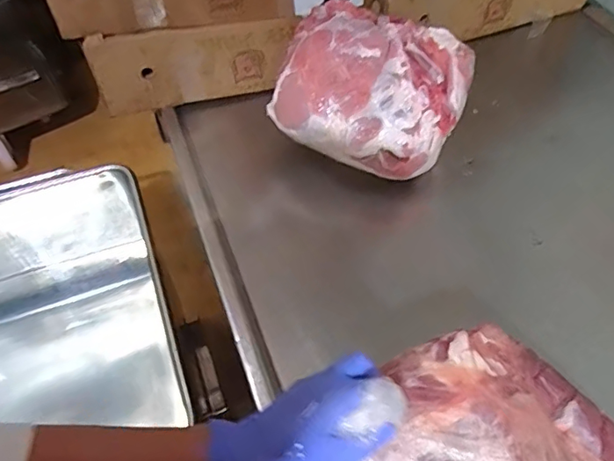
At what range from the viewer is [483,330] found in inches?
23.23

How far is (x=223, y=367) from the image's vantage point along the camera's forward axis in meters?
1.417

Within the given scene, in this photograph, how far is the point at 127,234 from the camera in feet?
4.411

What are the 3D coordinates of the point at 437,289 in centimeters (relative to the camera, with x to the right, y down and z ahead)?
(22.5, 10.0, 87.8)

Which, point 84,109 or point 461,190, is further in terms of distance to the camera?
point 84,109

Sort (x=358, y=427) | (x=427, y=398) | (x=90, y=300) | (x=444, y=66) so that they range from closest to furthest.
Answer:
(x=358, y=427), (x=427, y=398), (x=444, y=66), (x=90, y=300)

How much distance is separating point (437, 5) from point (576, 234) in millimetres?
581

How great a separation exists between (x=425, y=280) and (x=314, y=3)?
0.551m

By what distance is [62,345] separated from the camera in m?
1.396

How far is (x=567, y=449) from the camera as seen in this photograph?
1.665 feet

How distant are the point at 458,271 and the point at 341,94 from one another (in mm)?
358

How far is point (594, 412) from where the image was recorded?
55.6cm

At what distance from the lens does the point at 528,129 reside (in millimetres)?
1040

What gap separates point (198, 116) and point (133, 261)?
495mm

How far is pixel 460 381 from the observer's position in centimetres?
52.8

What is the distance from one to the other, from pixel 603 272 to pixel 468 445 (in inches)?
20.59

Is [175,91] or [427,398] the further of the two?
[175,91]

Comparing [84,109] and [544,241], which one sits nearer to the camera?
[544,241]

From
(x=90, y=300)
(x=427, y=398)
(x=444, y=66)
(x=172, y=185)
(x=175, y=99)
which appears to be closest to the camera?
(x=427, y=398)

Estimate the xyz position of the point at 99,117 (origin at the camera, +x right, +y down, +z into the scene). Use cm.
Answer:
(-86.1, -47.0, 216.5)

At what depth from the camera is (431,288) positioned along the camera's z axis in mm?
879

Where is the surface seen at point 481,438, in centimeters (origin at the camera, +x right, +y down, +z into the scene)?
(16.8, 19.9, 48.9)

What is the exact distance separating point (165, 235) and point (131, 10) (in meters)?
1.093
